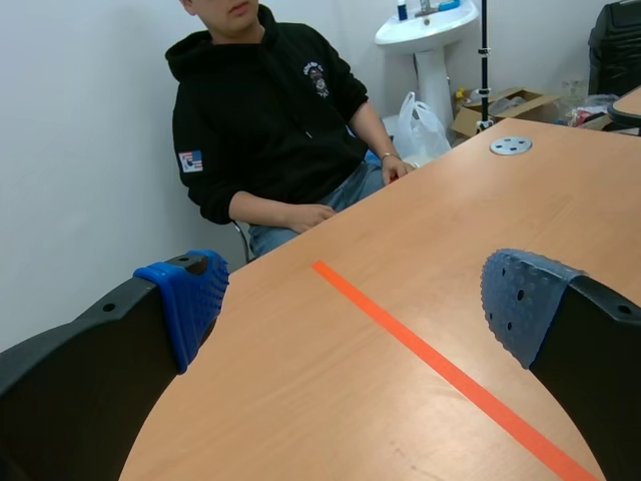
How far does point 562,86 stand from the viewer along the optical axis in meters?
2.476

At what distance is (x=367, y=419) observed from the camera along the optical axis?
1.289ft

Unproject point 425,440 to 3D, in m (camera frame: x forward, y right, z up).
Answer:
(0.362, 0.094, -0.178)

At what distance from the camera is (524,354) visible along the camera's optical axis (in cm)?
10.5

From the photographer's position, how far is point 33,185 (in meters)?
0.787

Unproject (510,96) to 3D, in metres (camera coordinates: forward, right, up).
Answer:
(2.342, 1.119, 0.909)

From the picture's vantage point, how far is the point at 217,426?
1.410 feet

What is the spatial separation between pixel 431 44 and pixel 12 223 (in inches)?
85.92

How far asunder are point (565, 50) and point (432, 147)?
1.165 meters

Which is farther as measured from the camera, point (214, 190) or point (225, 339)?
point (214, 190)

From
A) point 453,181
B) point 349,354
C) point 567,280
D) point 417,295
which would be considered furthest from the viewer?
point 453,181

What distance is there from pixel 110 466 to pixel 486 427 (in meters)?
0.358

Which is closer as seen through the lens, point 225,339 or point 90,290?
point 225,339

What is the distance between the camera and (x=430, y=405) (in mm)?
388

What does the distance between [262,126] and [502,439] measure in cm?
76.7

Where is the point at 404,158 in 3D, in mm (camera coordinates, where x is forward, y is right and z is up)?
(2157, 440, 489)

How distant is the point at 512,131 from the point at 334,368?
2.156 ft

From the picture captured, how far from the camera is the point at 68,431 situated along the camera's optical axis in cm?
6.8

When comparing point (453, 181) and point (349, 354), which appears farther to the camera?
point (453, 181)

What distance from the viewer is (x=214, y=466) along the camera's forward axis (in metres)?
0.394

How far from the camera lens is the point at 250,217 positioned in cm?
94.3

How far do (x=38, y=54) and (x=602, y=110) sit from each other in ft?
7.707

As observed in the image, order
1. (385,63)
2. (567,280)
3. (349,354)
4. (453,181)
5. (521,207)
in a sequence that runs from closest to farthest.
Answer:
(567,280)
(349,354)
(521,207)
(453,181)
(385,63)
